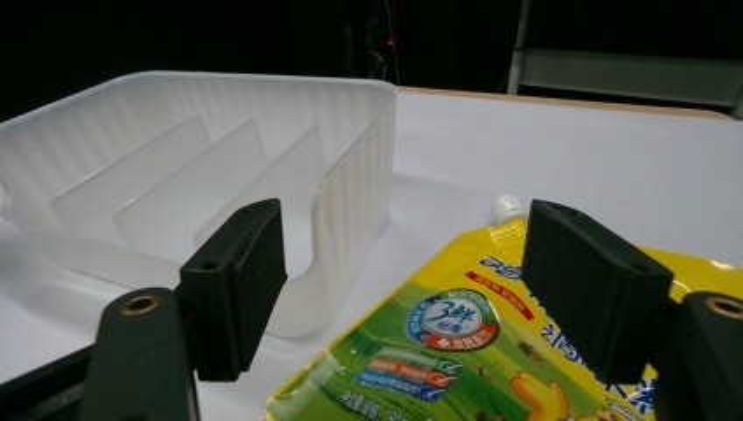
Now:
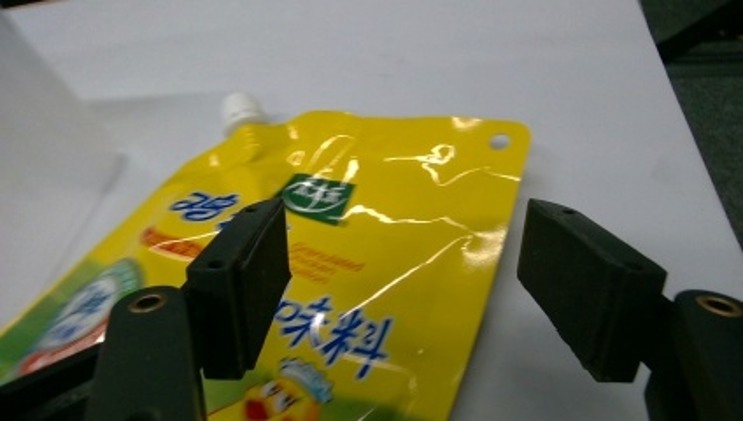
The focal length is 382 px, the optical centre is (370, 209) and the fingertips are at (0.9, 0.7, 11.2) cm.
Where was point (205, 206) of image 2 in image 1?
[506, 269]
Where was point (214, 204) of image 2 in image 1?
[512, 270]
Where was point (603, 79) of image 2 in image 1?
out of view
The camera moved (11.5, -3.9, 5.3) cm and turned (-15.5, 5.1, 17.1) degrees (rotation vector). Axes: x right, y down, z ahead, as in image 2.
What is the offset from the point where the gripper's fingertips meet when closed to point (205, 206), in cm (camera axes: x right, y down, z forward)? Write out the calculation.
Match in image 1: (506, 269)
Lens distortion: small
Without the rotation = (506, 269) rotated by (15.5, -5.1, -17.1) degrees = (466, 129)
Shift in x = 466 - 205 = 261 px
Pixels from centre = 466 - 370 = 96 px
Depth = (focal length * move right - pixels from centre * move ahead) / shift = (382 * 11.5 - 96 * 5.3) / 261 = (4393 - 508.8) / 261 = 3884.2 / 261 = 14.9 cm
Right of the camera = (x - centre x) * depth / focal length = (205 - 370) * 14.9 / 382 = -6.4 cm
Down from the camera = (y - centre y) * depth / focal length = (206 - 209) * 14.9 / 382 = -0.1 cm
Offset = (right, down, depth) - fingertips = (-6.4, -0.1, 14.9) - (0.9, 0.7, 11.2) = (-7.3, -0.8, 3.7) cm
If I closed now, would that point be between the fingertips? no
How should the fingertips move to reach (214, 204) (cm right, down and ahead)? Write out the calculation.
Match in image 1: (512, 270)
Lens distortion: small
Without the rotation = (512, 270) rotated by (15.5, -5.1, -17.1) degrees = (472, 129)
Shift in x = 472 - 214 = 258 px
Pixels from centre = 472 - 370 = 102 px
Depth = (focal length * move right - pixels from centre * move ahead) / shift = (382 * 11.5 - 102 * 5.3) / 258 = (4393 - 540.6) / 258 = 3852.4 / 258 = 14.9 cm
Right of the camera = (x - centre x) * depth / focal length = (214 - 370) * 14.9 / 382 = -6.1 cm
Down from the camera = (y - centre y) * depth / focal length = (204 - 209) * 14.9 / 382 = -0.2 cm
Offset = (right, down, depth) - fingertips = (-6.1, -0.2, 14.9) - (0.9, 0.7, 11.2) = (-7.0, -0.9, 3.7) cm
If I closed now, would that point be between the fingertips? no
